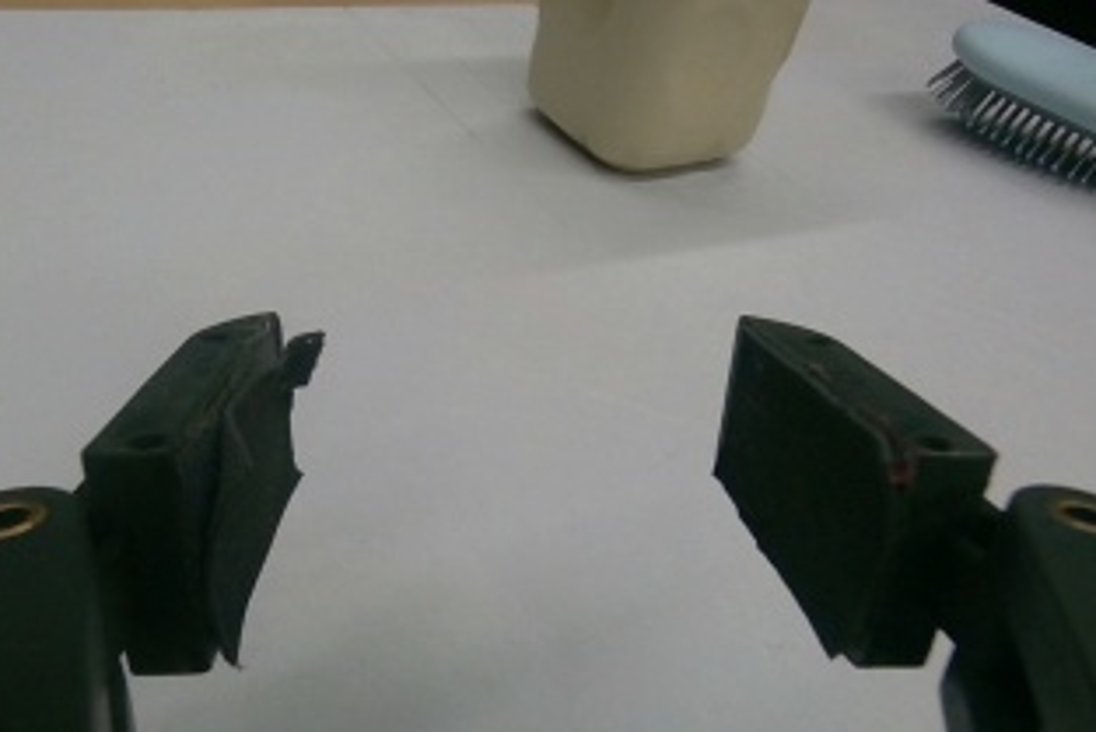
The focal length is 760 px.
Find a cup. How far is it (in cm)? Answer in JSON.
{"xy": [663, 71], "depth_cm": 27.1}
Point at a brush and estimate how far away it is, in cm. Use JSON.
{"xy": [1076, 92], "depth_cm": 34.3}
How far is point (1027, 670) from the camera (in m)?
0.065
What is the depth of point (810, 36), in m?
0.484
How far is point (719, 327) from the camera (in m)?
0.241
